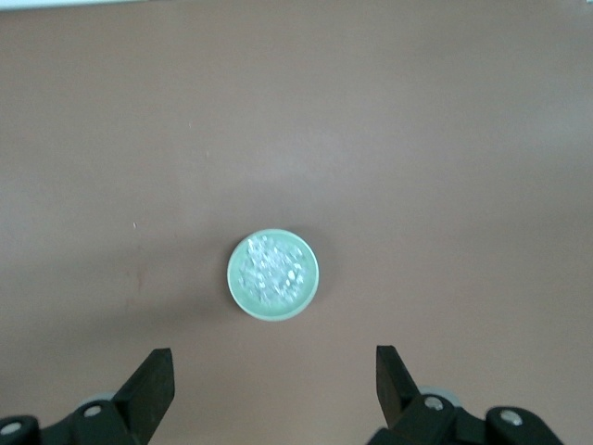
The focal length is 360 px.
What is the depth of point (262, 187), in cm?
57.4
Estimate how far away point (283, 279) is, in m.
0.564
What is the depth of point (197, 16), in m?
0.543
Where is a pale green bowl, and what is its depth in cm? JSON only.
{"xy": [247, 303], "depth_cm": 55.0}
